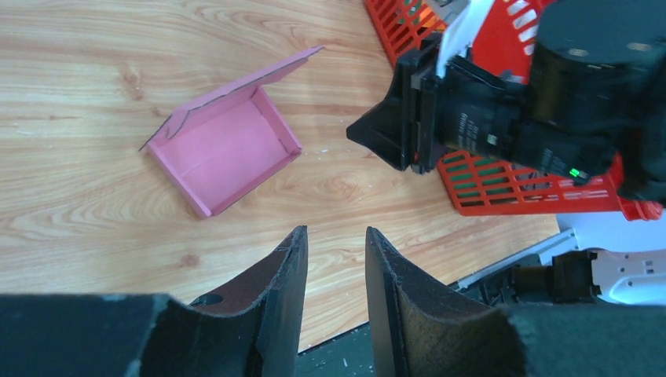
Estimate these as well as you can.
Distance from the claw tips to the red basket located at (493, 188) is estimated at 386mm.
